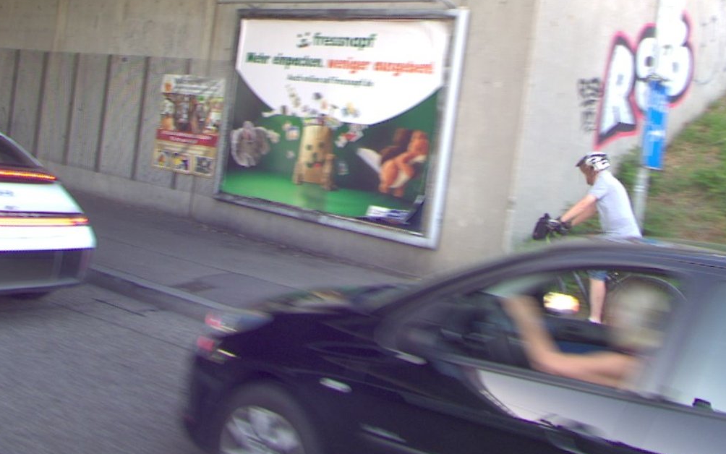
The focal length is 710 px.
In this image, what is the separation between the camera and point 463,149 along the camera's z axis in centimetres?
831

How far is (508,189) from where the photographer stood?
7948mm

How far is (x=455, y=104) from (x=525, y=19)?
1209 mm

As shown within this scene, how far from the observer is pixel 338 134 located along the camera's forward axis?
30.4 feet

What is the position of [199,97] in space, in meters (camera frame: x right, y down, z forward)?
(-2.53, -1.94, 11.02)

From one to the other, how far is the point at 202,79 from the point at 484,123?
502 centimetres

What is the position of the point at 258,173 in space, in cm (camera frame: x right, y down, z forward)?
(-147, -73, 1009)

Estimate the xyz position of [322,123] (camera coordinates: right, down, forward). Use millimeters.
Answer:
(-543, -1329, 9418)

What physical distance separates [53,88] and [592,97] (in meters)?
10.1

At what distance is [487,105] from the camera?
26.6 feet

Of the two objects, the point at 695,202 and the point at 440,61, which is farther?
the point at 695,202

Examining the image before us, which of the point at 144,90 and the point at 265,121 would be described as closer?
the point at 265,121

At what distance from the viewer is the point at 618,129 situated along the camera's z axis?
948 centimetres

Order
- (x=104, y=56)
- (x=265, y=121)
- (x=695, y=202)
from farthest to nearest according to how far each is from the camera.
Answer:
(x=104, y=56), (x=265, y=121), (x=695, y=202)

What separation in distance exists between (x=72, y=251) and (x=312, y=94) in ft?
15.4

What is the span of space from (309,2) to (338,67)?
91 centimetres

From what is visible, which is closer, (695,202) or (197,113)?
(695,202)

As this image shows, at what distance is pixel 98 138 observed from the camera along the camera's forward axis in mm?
12620

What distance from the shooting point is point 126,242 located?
8941 millimetres

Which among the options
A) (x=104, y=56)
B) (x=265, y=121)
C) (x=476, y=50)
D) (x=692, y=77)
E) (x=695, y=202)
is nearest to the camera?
(x=476, y=50)

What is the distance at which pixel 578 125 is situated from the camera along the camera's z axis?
869cm

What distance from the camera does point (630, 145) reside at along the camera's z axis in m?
9.80

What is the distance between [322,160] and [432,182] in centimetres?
173
